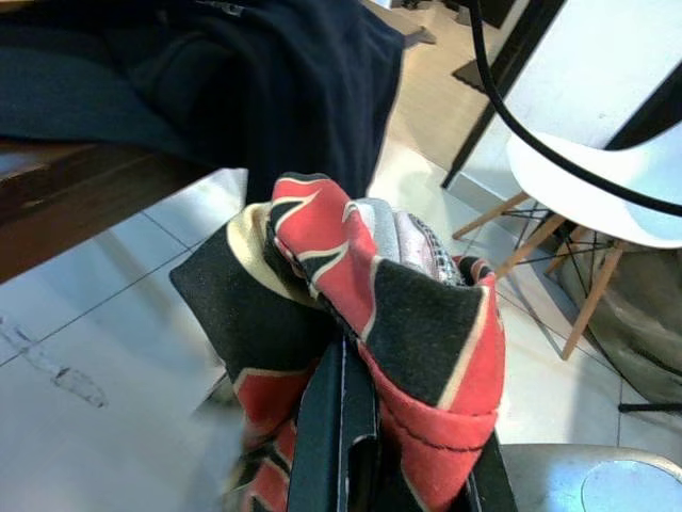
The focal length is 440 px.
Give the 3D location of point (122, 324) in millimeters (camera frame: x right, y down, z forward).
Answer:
(-449, 143, 868)

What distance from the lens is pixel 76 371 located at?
78.7cm

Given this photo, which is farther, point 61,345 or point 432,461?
point 61,345

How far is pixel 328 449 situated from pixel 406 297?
0.026 meters

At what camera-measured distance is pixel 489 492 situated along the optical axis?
0.063m

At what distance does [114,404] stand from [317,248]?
2.753 feet

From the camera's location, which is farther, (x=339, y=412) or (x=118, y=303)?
(x=118, y=303)

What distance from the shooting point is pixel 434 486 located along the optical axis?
0.212 ft

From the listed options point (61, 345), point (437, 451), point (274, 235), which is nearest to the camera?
point (437, 451)

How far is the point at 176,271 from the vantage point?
0.121 metres

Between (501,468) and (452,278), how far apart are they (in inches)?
1.44

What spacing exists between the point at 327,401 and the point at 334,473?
0.037 ft

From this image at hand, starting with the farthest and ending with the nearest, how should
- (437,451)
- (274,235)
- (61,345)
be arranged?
(61,345) > (274,235) > (437,451)

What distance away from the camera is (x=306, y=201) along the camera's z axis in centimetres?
10.7

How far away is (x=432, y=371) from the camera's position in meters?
0.064

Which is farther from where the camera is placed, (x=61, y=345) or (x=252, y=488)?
(x=61, y=345)

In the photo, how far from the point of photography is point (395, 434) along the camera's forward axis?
0.221ft

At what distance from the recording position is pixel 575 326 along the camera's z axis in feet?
4.141

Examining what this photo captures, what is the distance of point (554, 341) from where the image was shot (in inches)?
50.26

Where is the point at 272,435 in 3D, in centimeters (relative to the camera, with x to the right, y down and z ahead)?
(-1.9, 4.7, 11.2)

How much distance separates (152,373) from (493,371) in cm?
88.3

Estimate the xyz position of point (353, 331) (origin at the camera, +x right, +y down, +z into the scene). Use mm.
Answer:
(2, 14, 76)

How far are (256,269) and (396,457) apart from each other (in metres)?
0.057
